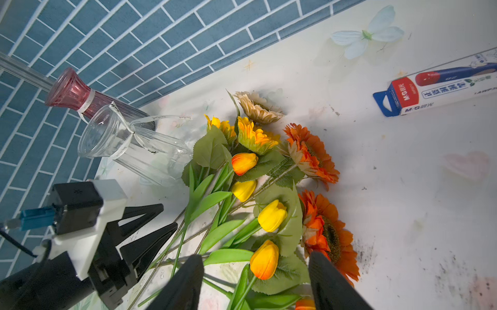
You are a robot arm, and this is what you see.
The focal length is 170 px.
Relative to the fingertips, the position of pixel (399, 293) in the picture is lower.
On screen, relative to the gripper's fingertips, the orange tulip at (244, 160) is higher.
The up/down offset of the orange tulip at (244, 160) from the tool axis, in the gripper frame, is 0.04m down.
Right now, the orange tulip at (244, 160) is 0.20m from the gripper tips.
